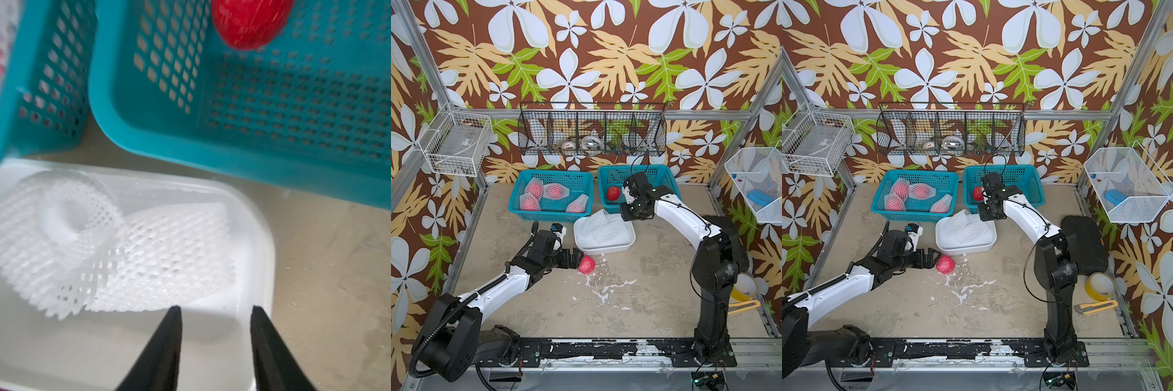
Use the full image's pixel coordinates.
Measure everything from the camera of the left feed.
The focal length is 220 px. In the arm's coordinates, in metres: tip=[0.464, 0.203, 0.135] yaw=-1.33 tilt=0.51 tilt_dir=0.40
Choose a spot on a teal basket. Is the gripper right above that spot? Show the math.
Teal basket: pixel (309, 169)
Going straight down, the gripper lands at: (227, 255)
Error right in the image ≈ 0.044 m
Error up in the image ≈ 0.063 m
Image right, in the arm's axes = (cos(yaw), sin(yaw)) = (cos(-1.33), sin(-1.33)) = (0.238, -0.971)
Image up, in the arm's axes = (-sin(yaw), cos(yaw)) = (0.971, 0.238)
Move = error right · image right + error up · image up = 0.044 · (0.238, -0.971) + 0.063 · (0.971, 0.238) = (0.072, -0.028) m
New position = tip + move = (0.464, 0.203) + (0.072, -0.028) = (0.536, 0.175) m
Distance to move = √(0.072² + (-0.028)²) = 0.077 m
Lined up (within 0.02 m)? 0.077 ≥ 0.02, so no
